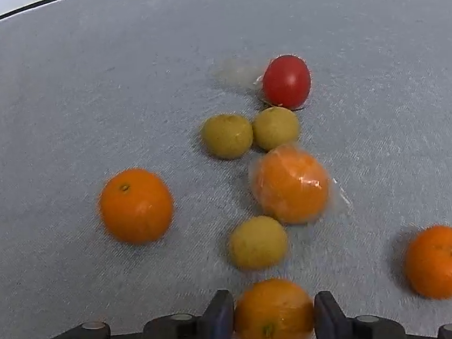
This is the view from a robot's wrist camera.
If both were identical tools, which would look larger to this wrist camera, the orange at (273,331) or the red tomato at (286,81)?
The orange

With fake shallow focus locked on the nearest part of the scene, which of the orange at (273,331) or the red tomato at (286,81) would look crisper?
The orange

